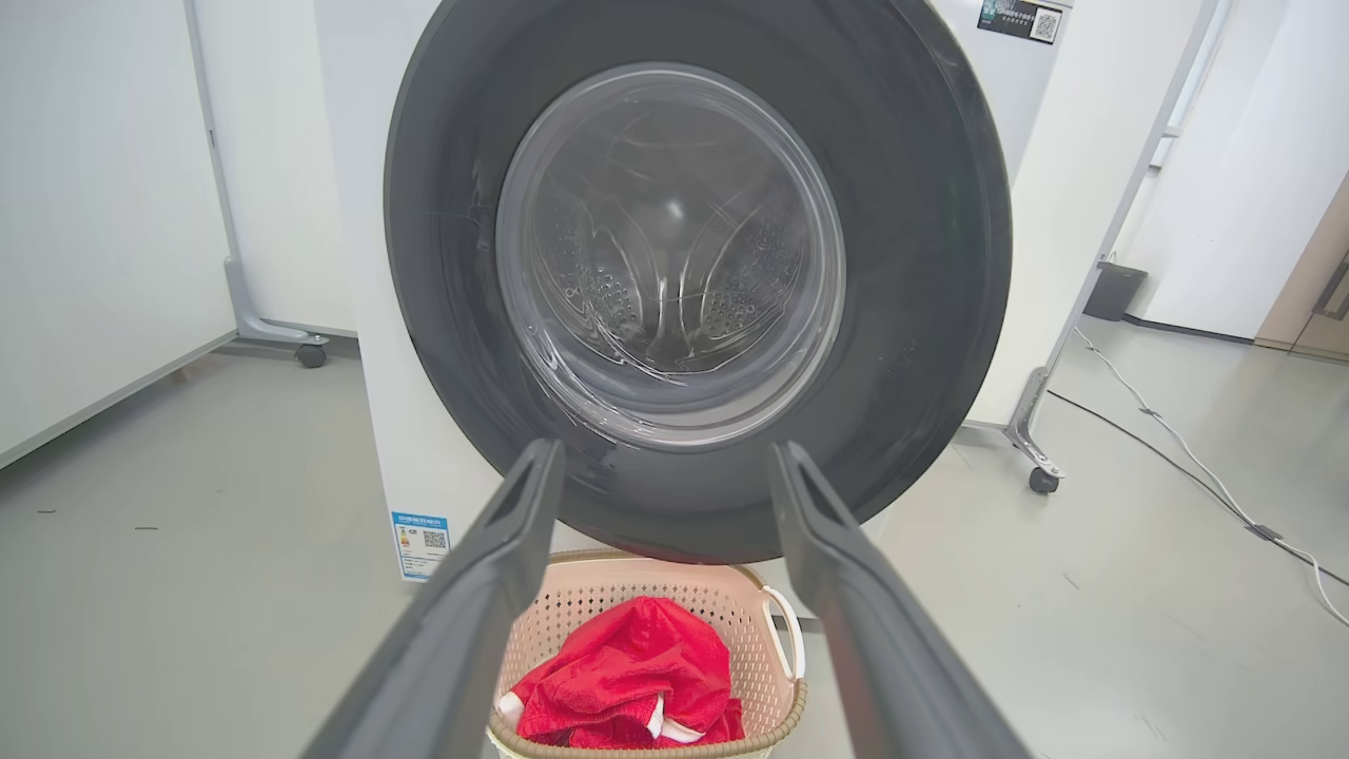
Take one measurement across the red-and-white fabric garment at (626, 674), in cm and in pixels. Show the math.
Physical size ≈ 18.8 cm
Edge pixels: (516, 685), (728, 665)
Apparent size = sqrt((728 - 516)^2 + (685 - 665)^2) = 213 px
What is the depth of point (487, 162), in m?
0.368
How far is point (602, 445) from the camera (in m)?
0.453
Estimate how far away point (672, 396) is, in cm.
47.4
